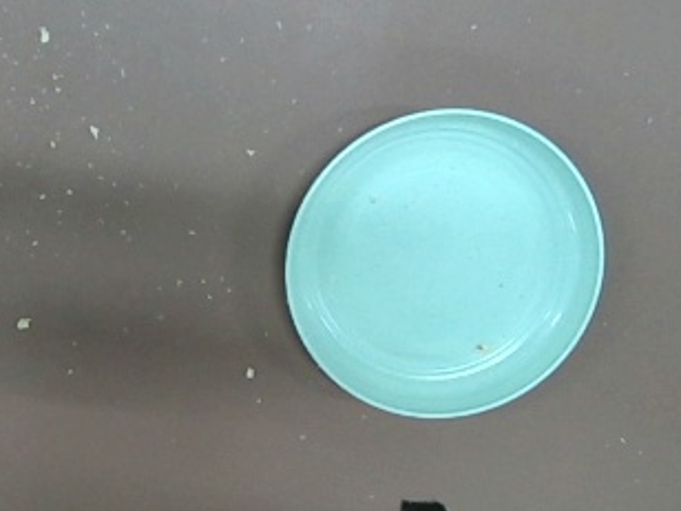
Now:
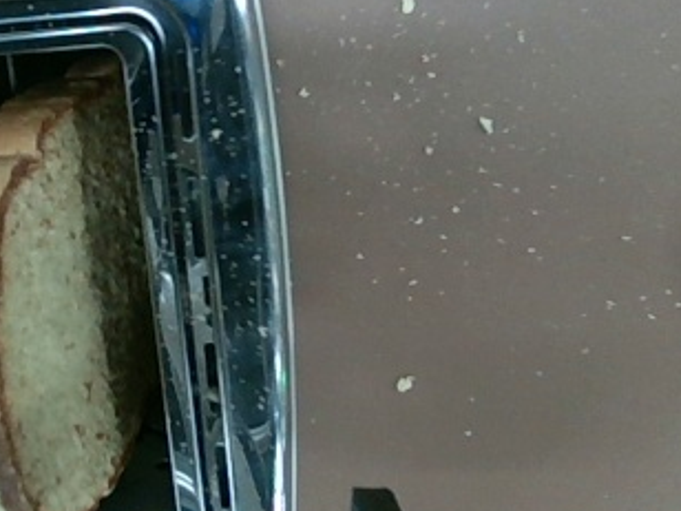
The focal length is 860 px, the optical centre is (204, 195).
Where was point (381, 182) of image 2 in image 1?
[17, 163]
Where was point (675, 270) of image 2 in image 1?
[226, 263]
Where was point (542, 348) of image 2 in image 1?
[128, 310]
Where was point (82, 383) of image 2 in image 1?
out of view
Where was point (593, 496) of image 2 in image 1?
[163, 438]
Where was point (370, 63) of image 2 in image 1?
[16, 74]
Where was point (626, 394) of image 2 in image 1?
[189, 357]
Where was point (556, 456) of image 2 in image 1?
[135, 400]
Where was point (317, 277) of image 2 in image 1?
out of view
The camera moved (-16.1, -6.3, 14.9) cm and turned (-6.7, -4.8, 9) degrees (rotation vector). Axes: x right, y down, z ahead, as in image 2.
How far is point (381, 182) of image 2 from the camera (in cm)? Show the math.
Match in image 1: (17, 163)
Lens distortion: small
Corrected for the turn = (17, 163) rotated by (6.7, 4.8, -9) degrees = (79, 87)
Disparity in x = 79 - 381 = -302 px
Pixels from centre = 79 - 204 = -125 px
Depth = (focal length * move right - pixels from centre * move ahead) / disparity = (860 * (-16.1) - (-125) * 14.9) / (-302) = (-13846 - (-1862.5)) / (-302) = -11983.5 / (-302) = 39.7 cm
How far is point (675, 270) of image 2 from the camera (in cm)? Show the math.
Match in image 1: (226, 263)
Lens distortion: small
Corrected for the turn = (226, 263) rotated by (6.7, 4.8, -9) degrees = (301, 153)
Disparity in x = 301 - 675 = -374 px
Pixels from centre = 301 - 204 = 97 px
Depth = (focal length * move right - pixels from centre * move ahead) / disparity = (860 * (-16.1) - 97 * 14.9) / (-374) = (-13846 - 1445.3) / (-374) = -15291.3 / (-374) = 40.9 cm
